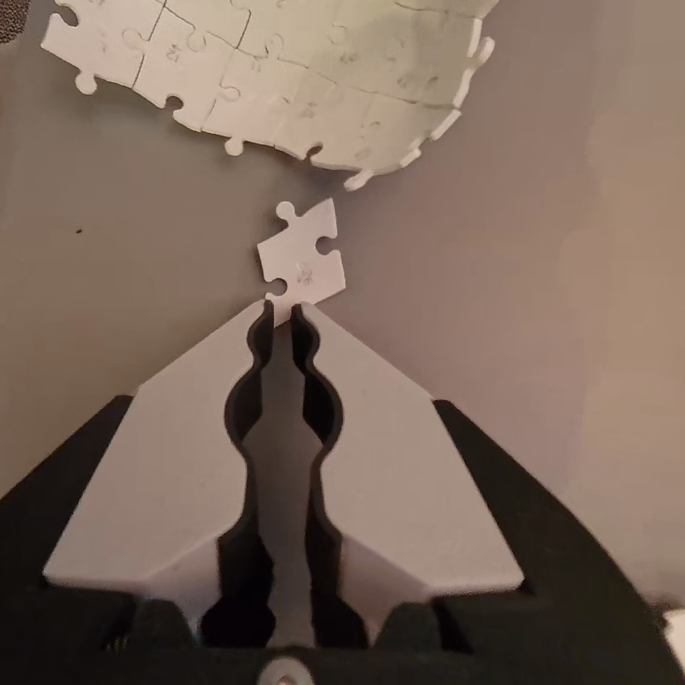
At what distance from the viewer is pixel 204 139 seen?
0.520 feet

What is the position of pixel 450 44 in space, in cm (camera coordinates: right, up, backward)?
(2.5, 7.3, -12.7)

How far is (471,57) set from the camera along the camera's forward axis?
0.386 feet

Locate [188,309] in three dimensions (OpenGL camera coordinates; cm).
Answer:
(-5.2, 1.1, -15.5)

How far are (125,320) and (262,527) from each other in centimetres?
8.1

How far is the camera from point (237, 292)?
156 millimetres

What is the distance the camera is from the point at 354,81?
14.9 cm

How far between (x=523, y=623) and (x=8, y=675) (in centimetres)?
6.0

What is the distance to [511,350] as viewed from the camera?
157 millimetres

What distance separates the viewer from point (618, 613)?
0.213 feet

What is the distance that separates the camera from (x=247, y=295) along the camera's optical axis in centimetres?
15.6

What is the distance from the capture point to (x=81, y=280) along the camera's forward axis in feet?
0.508

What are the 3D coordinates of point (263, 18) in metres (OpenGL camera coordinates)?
(-0.027, 0.101, -0.154)

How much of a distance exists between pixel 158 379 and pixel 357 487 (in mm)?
46

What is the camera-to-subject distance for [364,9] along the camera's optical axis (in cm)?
14.9
